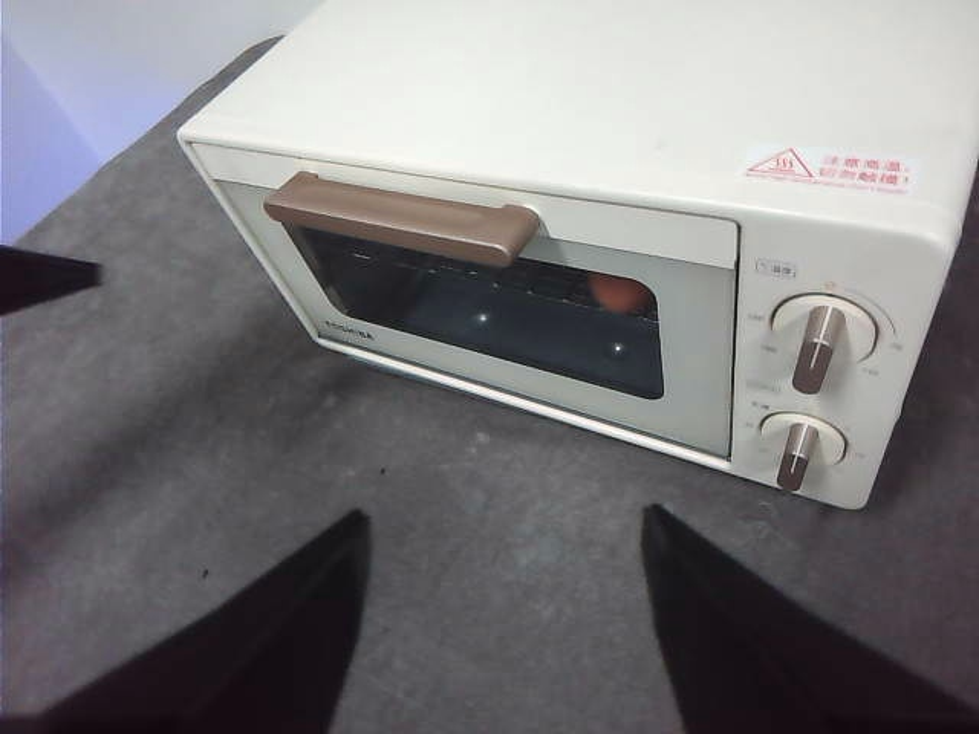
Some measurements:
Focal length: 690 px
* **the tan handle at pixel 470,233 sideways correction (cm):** 1.3 left
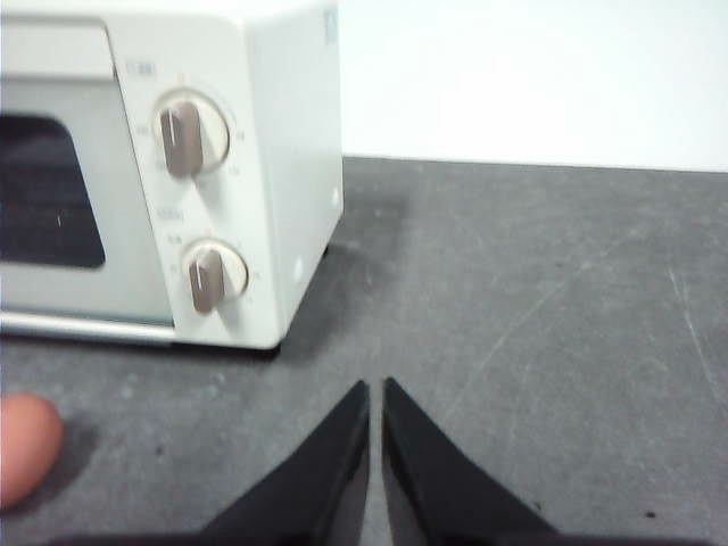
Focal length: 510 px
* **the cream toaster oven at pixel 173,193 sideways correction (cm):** 10.1 left
